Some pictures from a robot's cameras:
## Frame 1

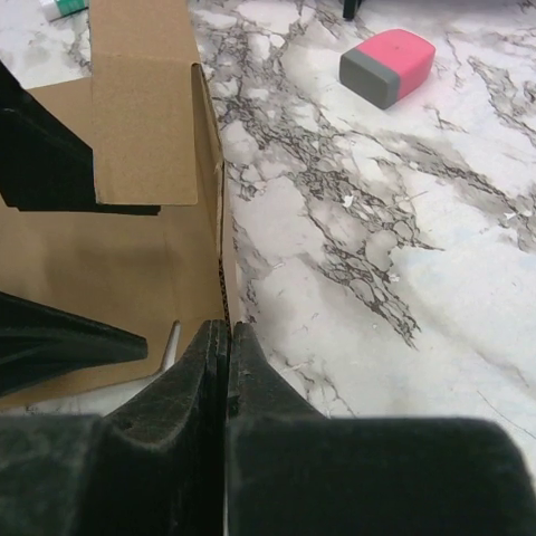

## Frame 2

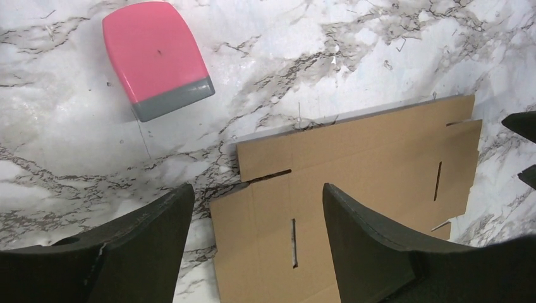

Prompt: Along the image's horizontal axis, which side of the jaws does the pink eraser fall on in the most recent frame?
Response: left

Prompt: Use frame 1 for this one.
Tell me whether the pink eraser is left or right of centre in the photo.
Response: right

